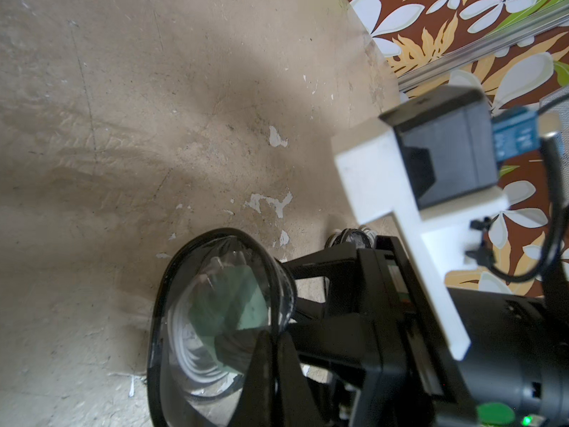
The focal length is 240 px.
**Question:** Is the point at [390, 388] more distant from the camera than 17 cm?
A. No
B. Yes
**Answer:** A

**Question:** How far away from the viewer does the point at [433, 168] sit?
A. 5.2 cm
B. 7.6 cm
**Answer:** B

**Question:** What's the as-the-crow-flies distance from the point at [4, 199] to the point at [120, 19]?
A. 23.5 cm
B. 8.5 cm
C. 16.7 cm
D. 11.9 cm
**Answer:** D

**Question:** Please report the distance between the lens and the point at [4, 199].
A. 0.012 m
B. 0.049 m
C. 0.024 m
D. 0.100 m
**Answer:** D

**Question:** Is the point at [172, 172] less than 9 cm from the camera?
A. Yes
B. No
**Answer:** B

